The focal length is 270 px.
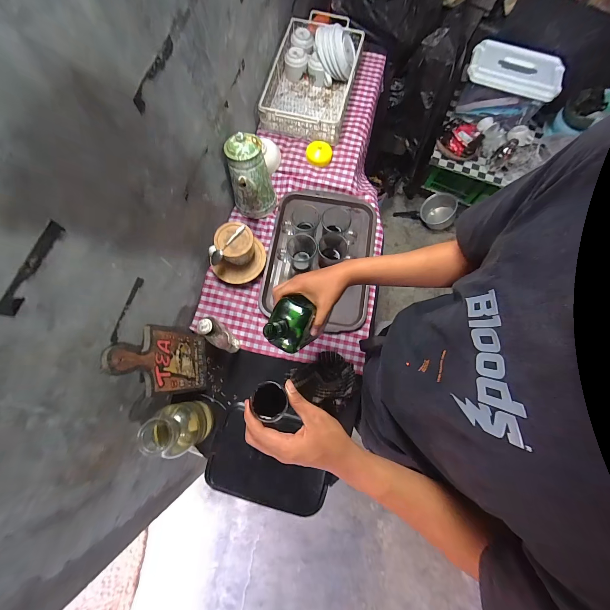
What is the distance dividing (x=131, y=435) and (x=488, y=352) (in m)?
0.699

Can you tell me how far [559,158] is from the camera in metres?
0.246

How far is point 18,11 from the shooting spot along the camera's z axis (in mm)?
250

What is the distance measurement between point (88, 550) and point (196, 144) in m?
0.876

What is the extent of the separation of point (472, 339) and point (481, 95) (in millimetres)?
1602

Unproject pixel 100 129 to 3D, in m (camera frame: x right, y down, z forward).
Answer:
(-0.271, -0.232, 0.355)

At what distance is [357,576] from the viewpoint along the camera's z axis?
119.5cm

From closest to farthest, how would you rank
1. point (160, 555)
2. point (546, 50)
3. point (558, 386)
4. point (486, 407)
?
1. point (558, 386)
2. point (486, 407)
3. point (546, 50)
4. point (160, 555)

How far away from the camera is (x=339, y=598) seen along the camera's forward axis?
1156 mm

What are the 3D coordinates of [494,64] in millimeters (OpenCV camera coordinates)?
(872, -1107, 1232)

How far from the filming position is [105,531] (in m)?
0.592

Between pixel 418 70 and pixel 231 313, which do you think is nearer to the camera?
pixel 231 313

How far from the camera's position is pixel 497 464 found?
0.204 metres

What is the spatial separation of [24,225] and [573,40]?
6.559 ft

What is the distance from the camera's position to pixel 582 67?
3.854 ft

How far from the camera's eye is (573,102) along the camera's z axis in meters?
1.225

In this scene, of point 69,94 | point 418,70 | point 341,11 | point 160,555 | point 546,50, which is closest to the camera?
point 69,94

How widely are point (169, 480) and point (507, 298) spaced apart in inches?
40.28

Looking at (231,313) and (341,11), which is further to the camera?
(341,11)

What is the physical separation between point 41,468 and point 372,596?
1.504m

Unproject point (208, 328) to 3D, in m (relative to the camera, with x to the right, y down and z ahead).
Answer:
(-0.202, 0.050, 0.560)

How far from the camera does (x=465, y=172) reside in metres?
1.343

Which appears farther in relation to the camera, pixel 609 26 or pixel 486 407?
pixel 609 26
